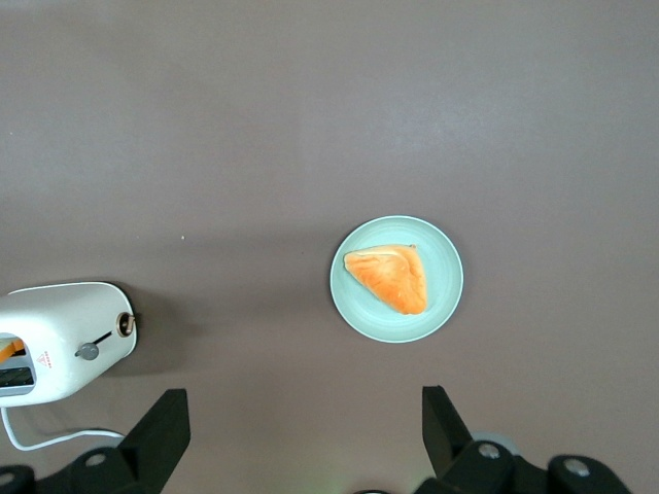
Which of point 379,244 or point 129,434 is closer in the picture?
point 129,434

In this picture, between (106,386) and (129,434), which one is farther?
(106,386)

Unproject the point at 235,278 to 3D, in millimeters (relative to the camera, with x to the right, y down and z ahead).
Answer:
(-160, 50, 645)

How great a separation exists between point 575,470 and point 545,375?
645mm

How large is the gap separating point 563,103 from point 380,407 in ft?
1.80

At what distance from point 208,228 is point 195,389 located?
0.28m

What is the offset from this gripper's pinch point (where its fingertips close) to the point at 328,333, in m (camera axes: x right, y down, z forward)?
(0.001, 0.088, 0.497)

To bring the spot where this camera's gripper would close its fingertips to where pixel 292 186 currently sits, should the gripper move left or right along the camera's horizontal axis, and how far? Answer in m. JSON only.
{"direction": "left", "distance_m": 0.054}

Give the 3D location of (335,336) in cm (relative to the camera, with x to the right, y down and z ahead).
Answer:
(0.2, 14.5, 65.2)

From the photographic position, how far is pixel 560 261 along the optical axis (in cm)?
60.6

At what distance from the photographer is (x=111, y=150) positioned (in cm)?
62.2

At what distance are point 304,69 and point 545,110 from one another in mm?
355

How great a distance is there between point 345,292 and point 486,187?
267mm

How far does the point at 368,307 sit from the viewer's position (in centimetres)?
62.7

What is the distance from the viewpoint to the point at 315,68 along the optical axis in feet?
1.90

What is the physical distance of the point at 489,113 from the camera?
1.887 ft

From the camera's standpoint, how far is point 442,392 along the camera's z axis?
143 millimetres

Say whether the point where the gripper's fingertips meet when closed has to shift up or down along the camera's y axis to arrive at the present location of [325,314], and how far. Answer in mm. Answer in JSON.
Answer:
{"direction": "down", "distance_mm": 55}

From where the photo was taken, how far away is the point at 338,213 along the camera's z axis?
0.61 metres

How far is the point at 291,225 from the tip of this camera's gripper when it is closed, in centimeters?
48.0

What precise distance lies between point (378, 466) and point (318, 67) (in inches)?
26.19

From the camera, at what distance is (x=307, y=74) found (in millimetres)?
583

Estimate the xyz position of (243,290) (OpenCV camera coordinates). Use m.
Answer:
(-0.148, 0.070, 0.648)

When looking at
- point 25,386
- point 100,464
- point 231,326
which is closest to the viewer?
point 100,464

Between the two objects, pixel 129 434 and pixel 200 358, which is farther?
pixel 200 358

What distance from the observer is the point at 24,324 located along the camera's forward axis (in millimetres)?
506

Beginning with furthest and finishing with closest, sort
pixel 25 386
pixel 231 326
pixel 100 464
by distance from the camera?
pixel 231 326, pixel 25 386, pixel 100 464
